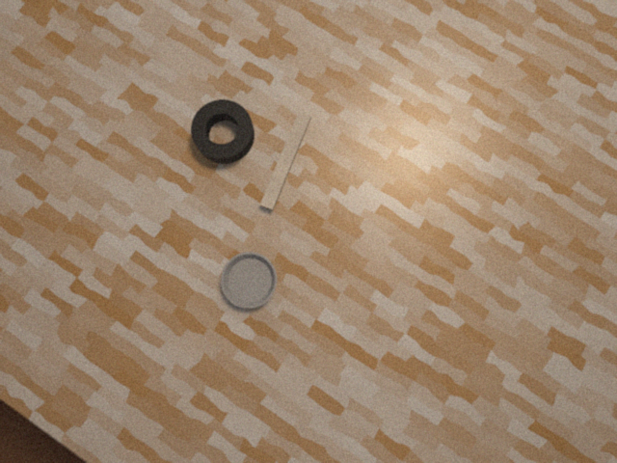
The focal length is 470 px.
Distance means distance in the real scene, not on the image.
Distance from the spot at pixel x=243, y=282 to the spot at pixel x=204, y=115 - 16.9cm
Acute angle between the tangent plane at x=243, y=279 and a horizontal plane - 0°
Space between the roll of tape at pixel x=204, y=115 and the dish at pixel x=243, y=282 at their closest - 9.4cm
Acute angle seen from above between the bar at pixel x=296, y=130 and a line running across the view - 69°
